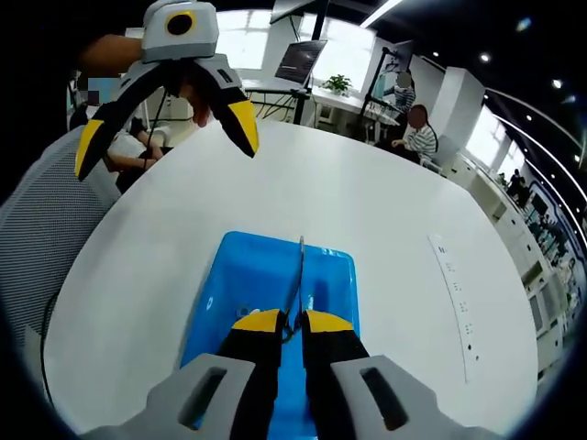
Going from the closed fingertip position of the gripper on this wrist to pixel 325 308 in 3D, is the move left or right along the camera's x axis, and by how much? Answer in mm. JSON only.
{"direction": "right", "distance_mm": 27}

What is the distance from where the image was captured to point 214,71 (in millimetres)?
123

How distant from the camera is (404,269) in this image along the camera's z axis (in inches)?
9.77

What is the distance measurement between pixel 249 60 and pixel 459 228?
4.480 metres

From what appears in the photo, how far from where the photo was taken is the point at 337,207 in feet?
1.047

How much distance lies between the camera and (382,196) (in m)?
0.385

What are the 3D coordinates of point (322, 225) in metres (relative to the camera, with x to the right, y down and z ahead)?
(0.040, 0.002, 0.280)

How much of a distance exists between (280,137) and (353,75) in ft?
12.605

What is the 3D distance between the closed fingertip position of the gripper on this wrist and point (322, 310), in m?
0.067

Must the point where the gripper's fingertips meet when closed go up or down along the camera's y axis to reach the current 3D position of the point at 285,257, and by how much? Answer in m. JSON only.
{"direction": "up", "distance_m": 0.030}

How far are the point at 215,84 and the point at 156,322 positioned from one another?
22.4cm

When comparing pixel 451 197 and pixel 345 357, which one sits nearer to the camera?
pixel 345 357

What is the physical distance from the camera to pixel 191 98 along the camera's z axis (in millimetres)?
162

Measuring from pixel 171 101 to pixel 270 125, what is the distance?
125.31 inches

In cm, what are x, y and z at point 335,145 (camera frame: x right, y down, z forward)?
(12.2, -23.7, 54.2)

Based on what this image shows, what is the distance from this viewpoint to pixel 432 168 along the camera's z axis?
4.987 feet

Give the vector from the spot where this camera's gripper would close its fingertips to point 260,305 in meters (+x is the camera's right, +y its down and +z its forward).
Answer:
(-0.037, 0.018, 0.050)

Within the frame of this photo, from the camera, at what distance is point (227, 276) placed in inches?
7.14

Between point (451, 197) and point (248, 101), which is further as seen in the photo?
point (451, 197)

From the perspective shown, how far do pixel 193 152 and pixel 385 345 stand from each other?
0.474 meters

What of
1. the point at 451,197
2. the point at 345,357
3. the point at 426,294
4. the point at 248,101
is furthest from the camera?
the point at 451,197

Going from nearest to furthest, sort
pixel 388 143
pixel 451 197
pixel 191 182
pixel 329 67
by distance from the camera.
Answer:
1. pixel 191 182
2. pixel 451 197
3. pixel 388 143
4. pixel 329 67

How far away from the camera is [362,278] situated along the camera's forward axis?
22.7 centimetres

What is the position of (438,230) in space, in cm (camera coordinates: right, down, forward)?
(32.4, 1.5, 34.8)

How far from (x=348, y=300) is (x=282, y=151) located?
0.372 metres

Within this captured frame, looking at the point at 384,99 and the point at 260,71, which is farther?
the point at 260,71

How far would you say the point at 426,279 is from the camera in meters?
0.243
